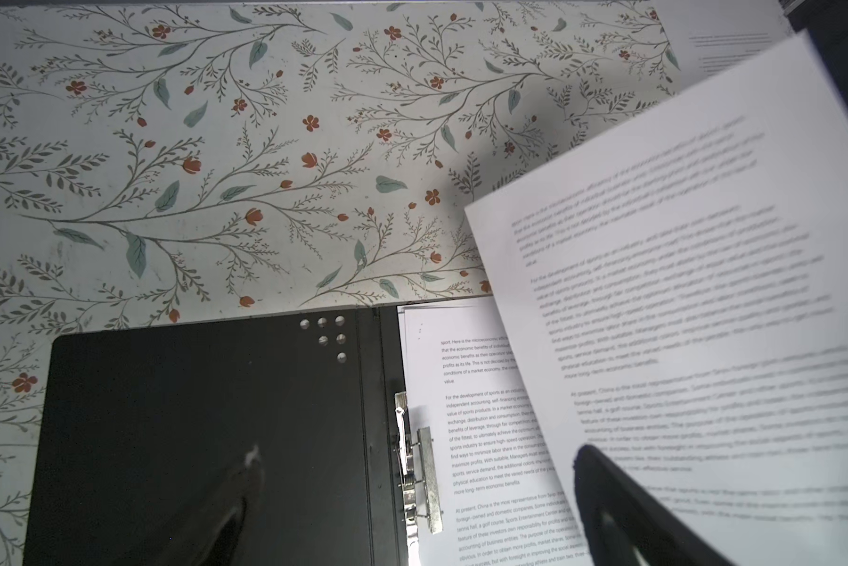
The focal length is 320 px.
Operator: How much do the fingers need to go left or right to get in line with the metal spine clip @ (425, 441)?
Robot: right 0.8 cm
Operator: Give the along-axis distance from the fingertip plane to the metal spine clip @ (425, 441).
Robot: roughly 11.1 cm
